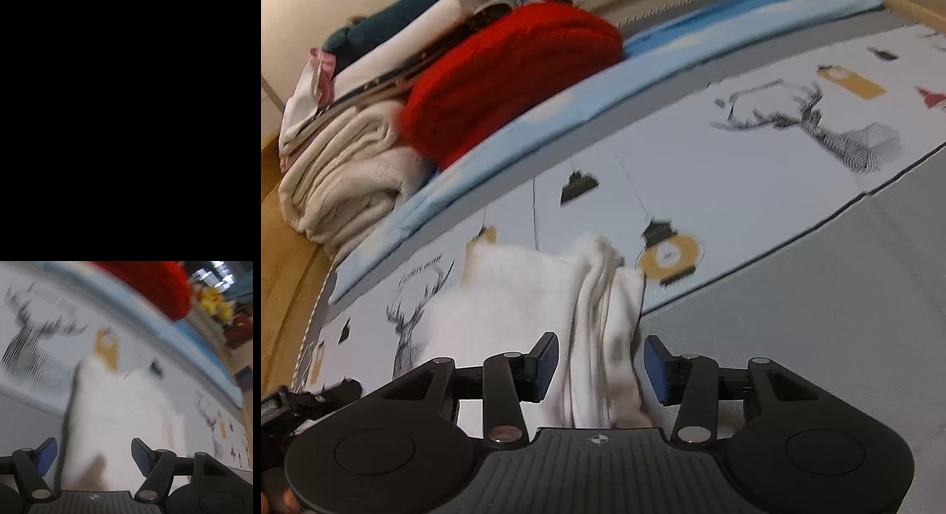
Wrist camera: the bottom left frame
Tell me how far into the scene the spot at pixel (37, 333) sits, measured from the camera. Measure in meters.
0.270 meters.
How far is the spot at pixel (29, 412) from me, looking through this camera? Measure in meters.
0.201 meters.
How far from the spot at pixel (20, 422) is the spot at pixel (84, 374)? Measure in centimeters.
12.9 centimeters.
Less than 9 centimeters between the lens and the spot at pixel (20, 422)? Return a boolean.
False
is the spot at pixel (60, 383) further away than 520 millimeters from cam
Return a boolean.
False
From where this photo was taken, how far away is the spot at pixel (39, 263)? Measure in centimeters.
38.2 centimeters.
